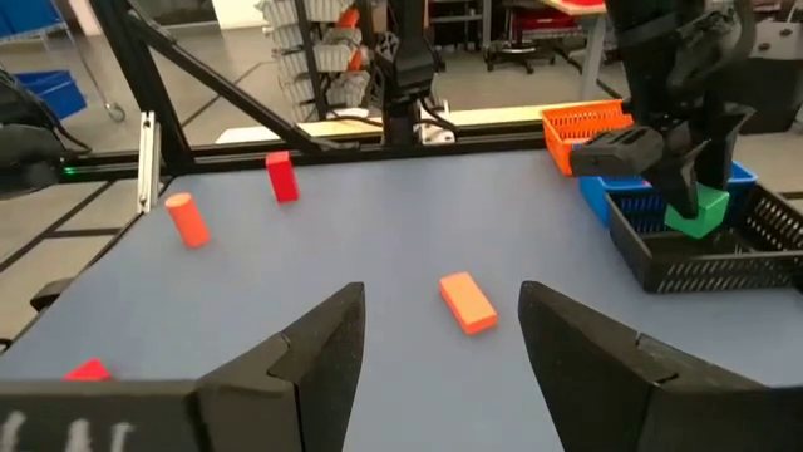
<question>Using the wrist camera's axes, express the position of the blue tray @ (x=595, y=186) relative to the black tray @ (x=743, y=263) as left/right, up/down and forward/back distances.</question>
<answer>6.8 centimeters to the left; 7.4 centimeters up; 11.2 centimeters forward</answer>
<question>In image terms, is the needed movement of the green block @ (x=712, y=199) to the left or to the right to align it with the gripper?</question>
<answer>left</answer>
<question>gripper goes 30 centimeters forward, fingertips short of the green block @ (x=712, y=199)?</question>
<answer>no</answer>
